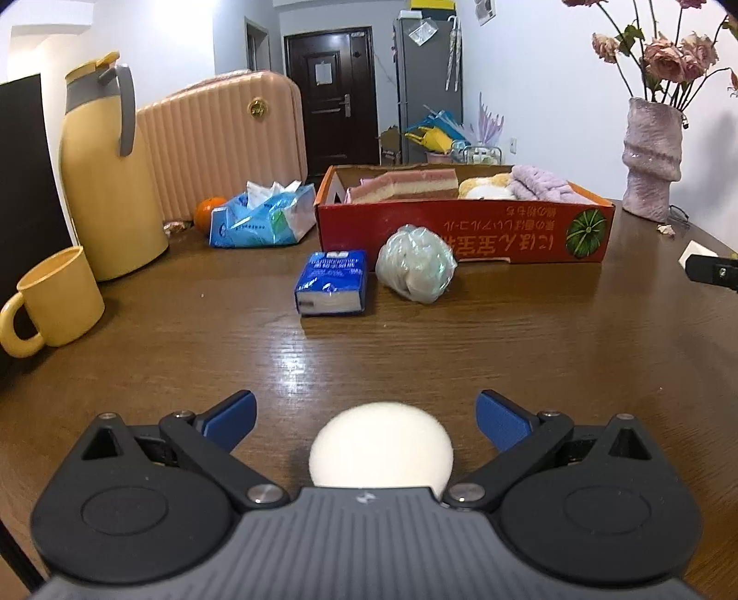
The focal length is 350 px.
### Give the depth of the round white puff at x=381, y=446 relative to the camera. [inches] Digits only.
5.2

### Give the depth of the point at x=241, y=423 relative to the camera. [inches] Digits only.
4.7

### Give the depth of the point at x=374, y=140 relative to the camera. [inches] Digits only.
172.4

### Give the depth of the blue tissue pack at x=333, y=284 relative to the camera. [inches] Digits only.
10.6

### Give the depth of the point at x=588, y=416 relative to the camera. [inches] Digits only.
6.8

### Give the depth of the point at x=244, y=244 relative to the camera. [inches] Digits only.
16.5

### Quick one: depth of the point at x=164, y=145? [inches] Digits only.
18.1

